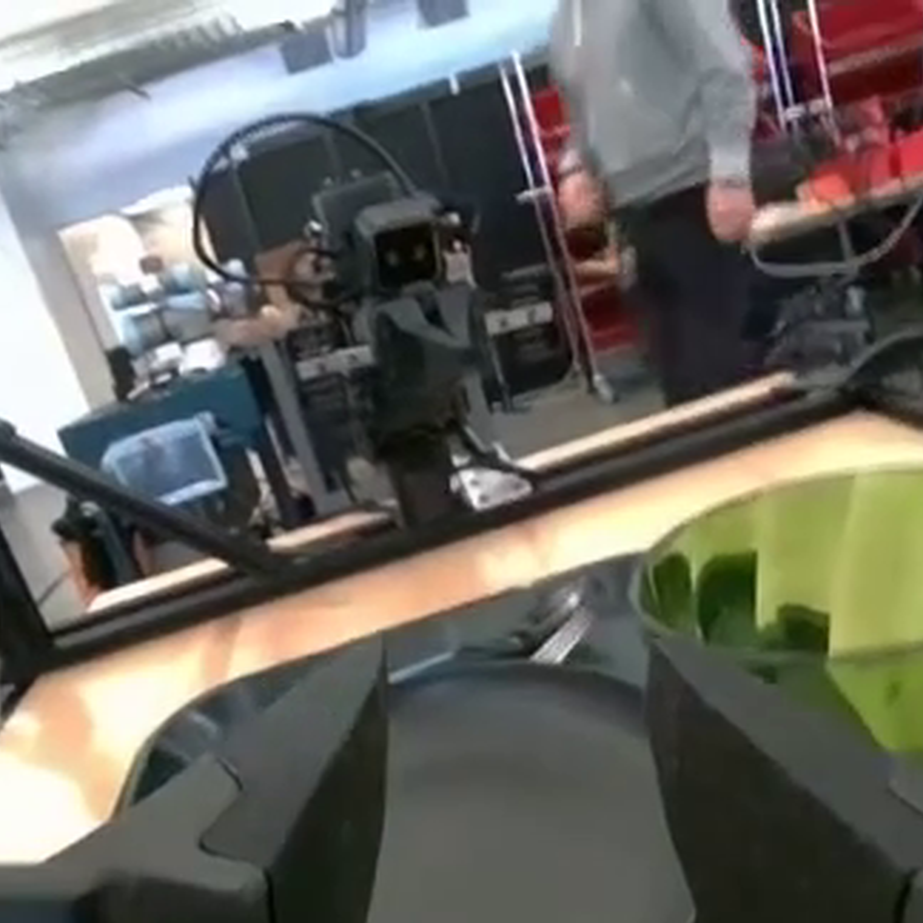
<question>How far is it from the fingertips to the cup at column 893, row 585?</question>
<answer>13.4 centimeters.</answer>
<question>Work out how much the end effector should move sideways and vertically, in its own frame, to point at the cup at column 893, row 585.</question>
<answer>Right: 9.4 centimeters and down: 3.1 centimeters.</answer>
